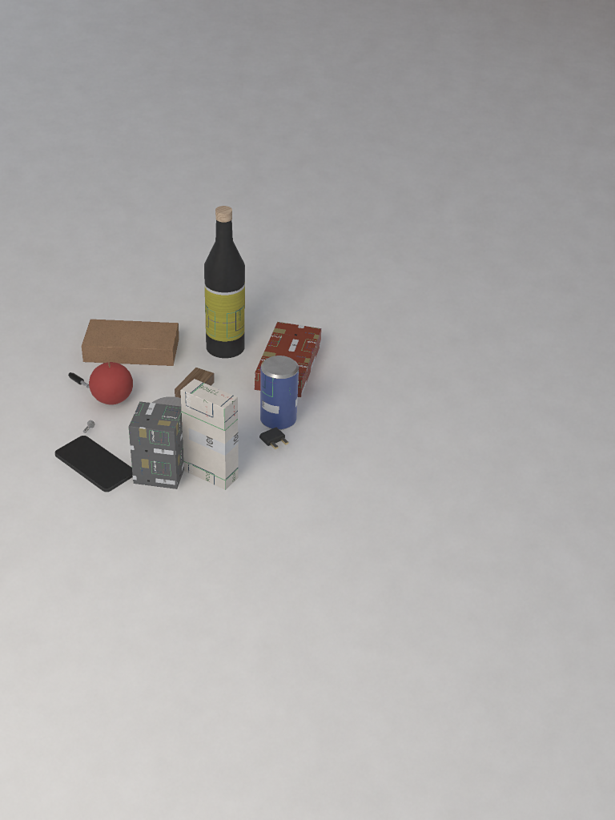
From where this photo was taken, how far away is the can at (279,392)? I need it in meters. Leave out the unit. 1.83
From where this photo was taken, how far away is the box at (210,433)? I need it in meters. Leave out the unit. 1.70
From where this photo was taken, how far away is pixel (168,408)? I need it in meters. Leave out the unit. 1.72
From where this photo was taken, how far away is the bottle at (224,291)? I need it in meters. Leave out the unit. 1.95
From where this photo was taken, how far away is pixel (98,330)? I need it in meters. Leave out the unit. 2.04
From where this photo was taken, how far away is pixel (127,480)? I need it in meters. Leave out the unit. 1.76
